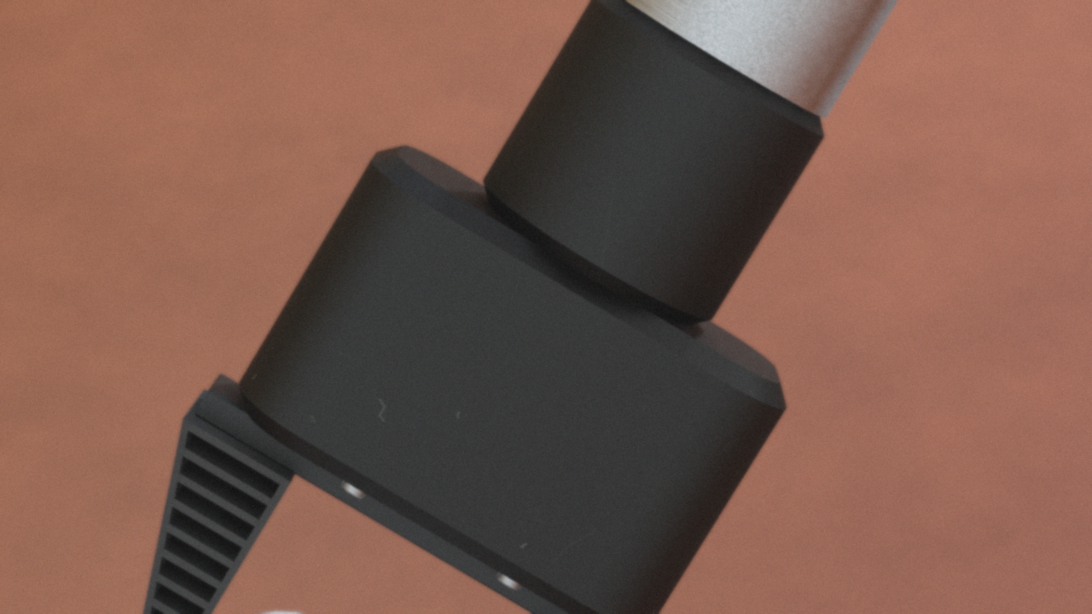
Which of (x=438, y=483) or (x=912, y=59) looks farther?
(x=912, y=59)

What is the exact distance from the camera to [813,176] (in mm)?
1248

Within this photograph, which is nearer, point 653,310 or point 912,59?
point 653,310

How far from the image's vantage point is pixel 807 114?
1.961ft

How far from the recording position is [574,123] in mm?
592

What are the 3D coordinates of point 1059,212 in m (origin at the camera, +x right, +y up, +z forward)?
(0.195, 0.036, 1.227)

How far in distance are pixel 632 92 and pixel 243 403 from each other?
3.83 inches

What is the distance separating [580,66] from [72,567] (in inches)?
21.14

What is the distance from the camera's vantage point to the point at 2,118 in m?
1.291

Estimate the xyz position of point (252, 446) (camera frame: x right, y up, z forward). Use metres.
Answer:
(-0.056, -0.026, 0.612)

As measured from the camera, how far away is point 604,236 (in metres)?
0.589

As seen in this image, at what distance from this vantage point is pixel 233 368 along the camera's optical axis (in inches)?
45.96

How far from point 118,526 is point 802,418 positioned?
242 millimetres

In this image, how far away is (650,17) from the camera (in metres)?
0.591

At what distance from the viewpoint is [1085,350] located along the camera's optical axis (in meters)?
1.163

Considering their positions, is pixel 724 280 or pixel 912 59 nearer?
pixel 724 280

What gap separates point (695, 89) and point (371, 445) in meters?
0.089

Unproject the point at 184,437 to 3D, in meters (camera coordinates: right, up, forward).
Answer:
(-0.068, -0.025, 0.605)

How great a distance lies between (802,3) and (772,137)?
2.5 cm

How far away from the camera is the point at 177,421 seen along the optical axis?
1.146 m

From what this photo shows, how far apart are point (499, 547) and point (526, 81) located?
716 mm
